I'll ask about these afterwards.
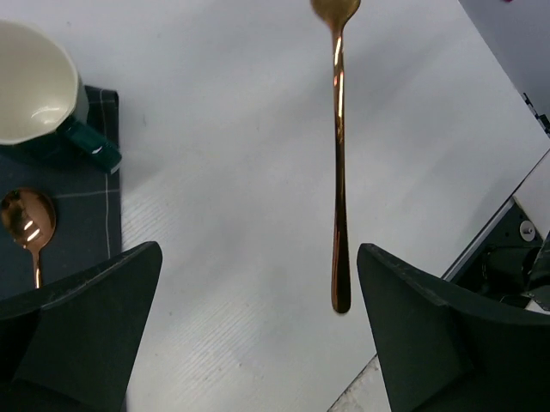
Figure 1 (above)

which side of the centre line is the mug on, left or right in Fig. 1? left
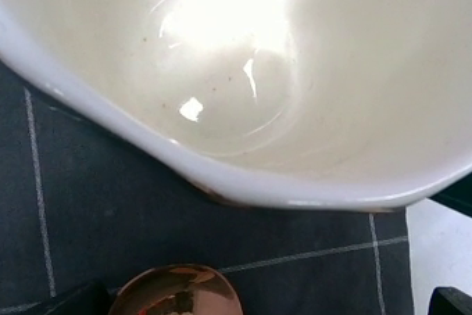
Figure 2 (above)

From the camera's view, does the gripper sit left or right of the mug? left
